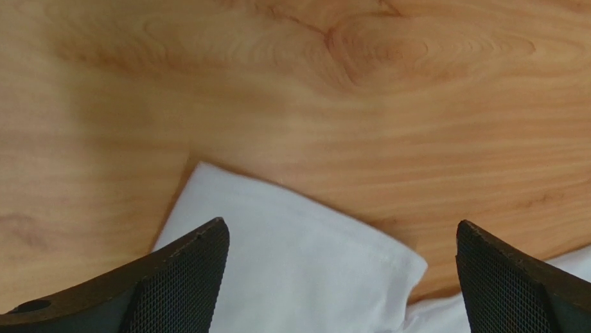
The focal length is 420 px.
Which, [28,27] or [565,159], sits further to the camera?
[565,159]

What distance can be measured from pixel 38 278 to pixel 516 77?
0.282 metres

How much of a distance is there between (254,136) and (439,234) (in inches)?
5.89

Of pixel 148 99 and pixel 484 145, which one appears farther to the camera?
pixel 484 145

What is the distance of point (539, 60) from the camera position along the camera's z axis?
0.258 m

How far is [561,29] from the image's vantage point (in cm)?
25.6

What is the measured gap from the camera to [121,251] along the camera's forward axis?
200 millimetres

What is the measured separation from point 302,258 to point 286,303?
1.21 inches

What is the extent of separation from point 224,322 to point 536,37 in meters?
0.256

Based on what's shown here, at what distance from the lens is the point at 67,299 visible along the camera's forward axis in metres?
0.082

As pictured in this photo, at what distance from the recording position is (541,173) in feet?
0.976

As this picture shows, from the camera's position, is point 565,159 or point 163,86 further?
point 565,159

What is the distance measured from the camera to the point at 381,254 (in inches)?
10.28

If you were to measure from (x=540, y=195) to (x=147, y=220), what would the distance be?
0.917 ft

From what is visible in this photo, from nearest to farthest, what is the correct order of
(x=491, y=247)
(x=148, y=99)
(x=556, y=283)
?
(x=556, y=283)
(x=491, y=247)
(x=148, y=99)

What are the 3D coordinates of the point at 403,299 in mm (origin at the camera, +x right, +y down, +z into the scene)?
(76, 93, 283)

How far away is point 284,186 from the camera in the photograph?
22.0 cm

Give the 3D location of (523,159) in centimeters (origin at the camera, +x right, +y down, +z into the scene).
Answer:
(16.5, -0.5, 28.3)

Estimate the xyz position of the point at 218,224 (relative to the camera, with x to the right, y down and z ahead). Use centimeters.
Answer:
(-2.5, 1.9, 14.2)

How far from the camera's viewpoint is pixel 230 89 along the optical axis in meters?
0.193

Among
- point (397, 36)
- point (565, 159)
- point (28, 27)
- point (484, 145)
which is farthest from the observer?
point (565, 159)

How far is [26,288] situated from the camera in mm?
190

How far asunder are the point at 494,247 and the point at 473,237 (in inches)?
0.59
